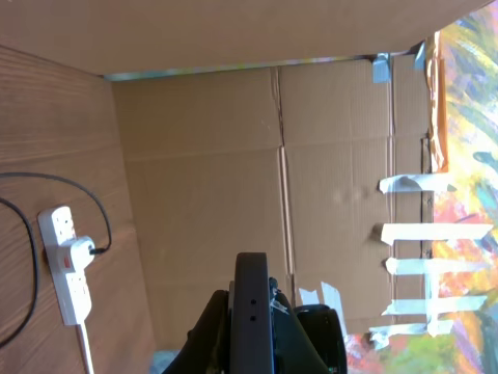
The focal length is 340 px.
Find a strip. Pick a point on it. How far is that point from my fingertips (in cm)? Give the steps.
Where the fingertips would meet: pixel (250, 307), depth ≈ 9.5 cm
Strip: pixel (396, 232), depth ≈ 97.3 cm
Ahead = object depth - fingertip depth = 97.3 - 9.5 = 87.8 cm
Right of the fingertips ≈ 41.4 cm
Down from the fingertips ≈ 9.5 cm
Distance = sqrt(ahead^2 + right^2 + down^2) = sqrt(87.8^2 + 41.4^2 + 9.5^2) = 97.5 cm
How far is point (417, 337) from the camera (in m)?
1.045
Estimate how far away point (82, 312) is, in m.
0.599
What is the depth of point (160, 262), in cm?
98.9
